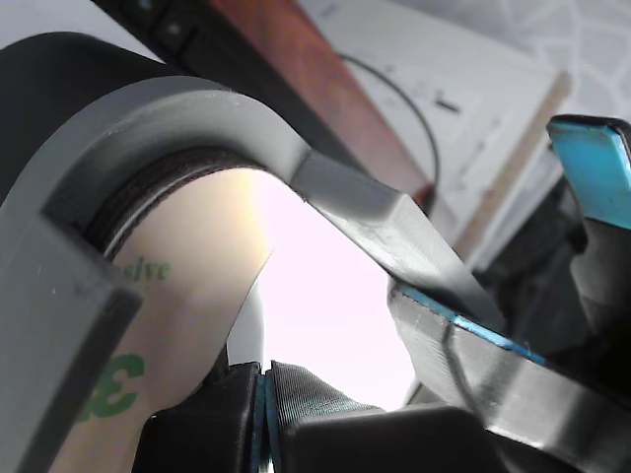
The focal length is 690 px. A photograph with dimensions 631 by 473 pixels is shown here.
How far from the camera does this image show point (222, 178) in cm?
10.0

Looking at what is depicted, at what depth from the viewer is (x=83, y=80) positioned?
0.103 m

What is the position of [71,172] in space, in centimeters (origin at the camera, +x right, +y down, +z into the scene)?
(-3.5, -1.1, 8.6)

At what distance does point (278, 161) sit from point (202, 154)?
20mm

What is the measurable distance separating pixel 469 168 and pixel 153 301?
161.4 centimetres

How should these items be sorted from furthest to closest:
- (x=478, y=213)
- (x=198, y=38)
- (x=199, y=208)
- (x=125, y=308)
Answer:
1. (x=478, y=213)
2. (x=198, y=38)
3. (x=199, y=208)
4. (x=125, y=308)

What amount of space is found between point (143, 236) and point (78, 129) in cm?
1.8

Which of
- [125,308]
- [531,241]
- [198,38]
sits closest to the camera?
[125,308]

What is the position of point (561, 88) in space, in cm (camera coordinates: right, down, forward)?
(68.5, -47.9, 182.1)

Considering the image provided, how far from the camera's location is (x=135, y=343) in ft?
0.330

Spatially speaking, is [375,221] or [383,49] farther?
[383,49]

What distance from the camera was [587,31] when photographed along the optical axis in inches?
77.62

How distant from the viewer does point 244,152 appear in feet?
0.363

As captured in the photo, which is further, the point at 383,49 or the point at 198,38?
the point at 383,49

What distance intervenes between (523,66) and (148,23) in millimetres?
1606

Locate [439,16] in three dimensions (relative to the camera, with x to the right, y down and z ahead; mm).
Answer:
(328, -689, 1850)

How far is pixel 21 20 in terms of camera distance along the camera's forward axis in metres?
0.118

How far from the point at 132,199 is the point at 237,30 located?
0.453 metres

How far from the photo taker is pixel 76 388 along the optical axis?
0.075 m

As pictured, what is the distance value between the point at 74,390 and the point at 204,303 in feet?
0.121

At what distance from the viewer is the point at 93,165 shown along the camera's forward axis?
0.089 metres

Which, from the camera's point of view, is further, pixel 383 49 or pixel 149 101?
pixel 383 49

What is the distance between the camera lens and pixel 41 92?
0.102m
